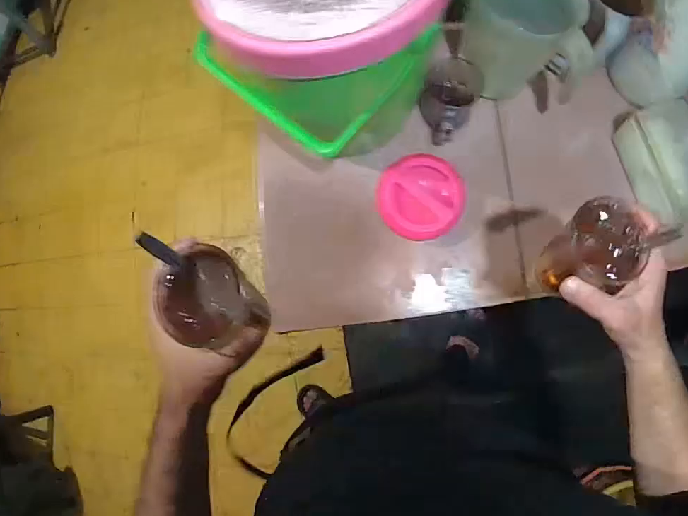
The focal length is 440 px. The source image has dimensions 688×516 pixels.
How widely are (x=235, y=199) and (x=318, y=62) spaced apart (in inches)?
49.20

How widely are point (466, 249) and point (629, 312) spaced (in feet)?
1.11

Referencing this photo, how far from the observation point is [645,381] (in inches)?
12.73

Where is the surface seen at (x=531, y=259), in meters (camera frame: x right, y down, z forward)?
(0.285, 0.005, 0.626)

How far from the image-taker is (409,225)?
0.62 metres

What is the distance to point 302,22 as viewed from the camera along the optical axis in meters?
0.32

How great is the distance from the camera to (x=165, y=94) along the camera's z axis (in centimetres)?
163.1

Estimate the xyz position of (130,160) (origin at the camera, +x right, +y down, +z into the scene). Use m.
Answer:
(-0.906, -0.361, 1.623)

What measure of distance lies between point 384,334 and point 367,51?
43.14 inches

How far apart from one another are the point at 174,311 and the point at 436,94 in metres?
0.51

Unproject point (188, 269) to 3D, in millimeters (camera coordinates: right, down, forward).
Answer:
(-124, 11, 331)

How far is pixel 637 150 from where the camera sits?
0.56 metres

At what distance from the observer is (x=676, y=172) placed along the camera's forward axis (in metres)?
0.54

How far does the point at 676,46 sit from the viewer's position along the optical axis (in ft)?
1.47

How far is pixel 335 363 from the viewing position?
4.673 feet

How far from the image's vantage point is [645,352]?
31.8cm
